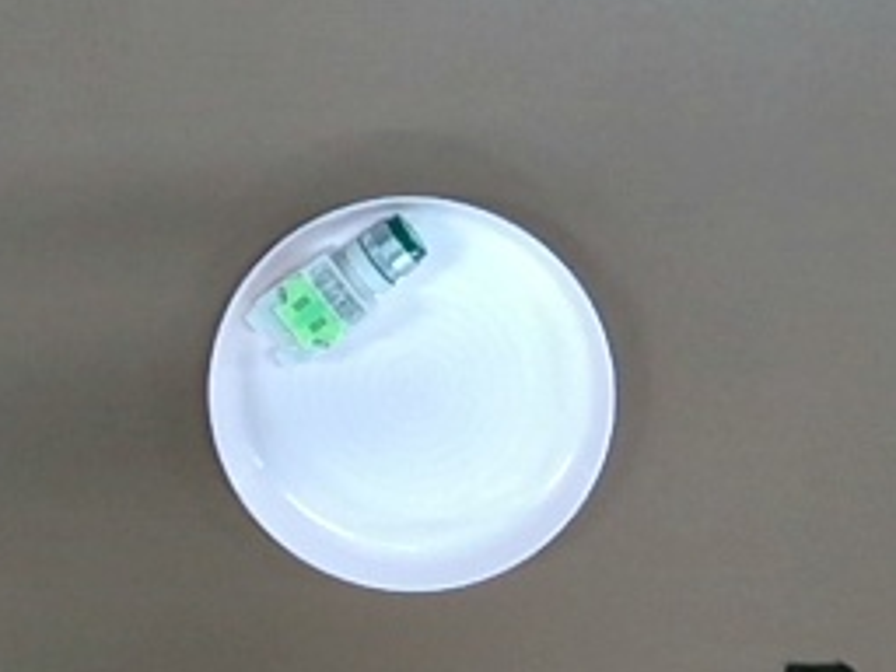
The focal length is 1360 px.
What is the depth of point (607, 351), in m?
0.612
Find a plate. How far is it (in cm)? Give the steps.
Pixel: (421, 456)
Endpoints: (269, 252), (551, 534)
Apparent span = sqrt((551 - 269)**2 + (534 - 252)**2) = 399 px
Actual span ~ 18.4 cm
Depth = focal length * actual span / apparent span = 1360 * 18.4 / 399 = 62.7 cm
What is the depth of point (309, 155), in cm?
62.0
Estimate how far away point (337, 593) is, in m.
0.647
